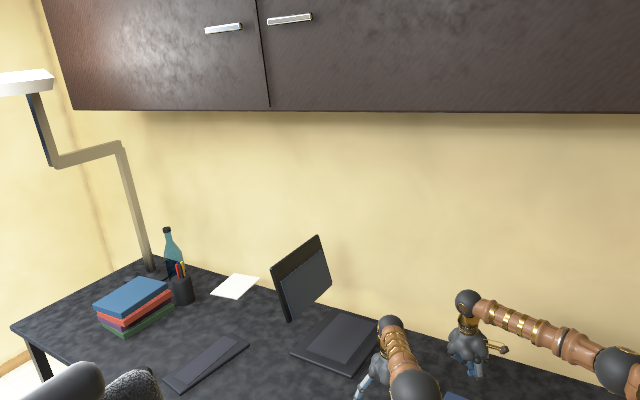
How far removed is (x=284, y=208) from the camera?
2.250m

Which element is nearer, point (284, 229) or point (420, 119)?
point (420, 119)

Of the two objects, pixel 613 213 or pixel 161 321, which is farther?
pixel 161 321

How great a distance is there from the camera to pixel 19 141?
289.8 centimetres

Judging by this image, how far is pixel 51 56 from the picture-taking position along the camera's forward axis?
2.980 metres

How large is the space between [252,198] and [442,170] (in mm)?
1083

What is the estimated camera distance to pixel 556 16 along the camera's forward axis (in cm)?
101.2

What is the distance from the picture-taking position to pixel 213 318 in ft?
6.853

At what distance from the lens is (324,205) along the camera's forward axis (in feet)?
6.871

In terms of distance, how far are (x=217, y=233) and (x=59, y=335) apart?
0.954 metres

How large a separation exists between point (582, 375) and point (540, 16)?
1385 mm

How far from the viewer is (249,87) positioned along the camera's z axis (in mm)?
1601

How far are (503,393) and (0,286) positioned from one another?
10.265 ft

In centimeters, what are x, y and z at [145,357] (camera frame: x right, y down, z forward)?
(-75.6, 68.3, 186.6)

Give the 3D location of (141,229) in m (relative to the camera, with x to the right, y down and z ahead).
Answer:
(-1.005, 0.166, 2.423)

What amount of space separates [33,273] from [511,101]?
10.799ft

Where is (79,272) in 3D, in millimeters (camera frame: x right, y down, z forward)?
(-1867, 563, 3342)

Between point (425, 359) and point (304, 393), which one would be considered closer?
point (304, 393)

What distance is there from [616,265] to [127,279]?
233.0 cm

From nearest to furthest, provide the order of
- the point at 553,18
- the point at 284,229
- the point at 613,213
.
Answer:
the point at 553,18, the point at 613,213, the point at 284,229

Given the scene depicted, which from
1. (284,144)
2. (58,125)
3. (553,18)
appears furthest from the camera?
(58,125)

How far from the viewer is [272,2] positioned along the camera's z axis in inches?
55.97

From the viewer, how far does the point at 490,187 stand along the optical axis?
1.619 metres
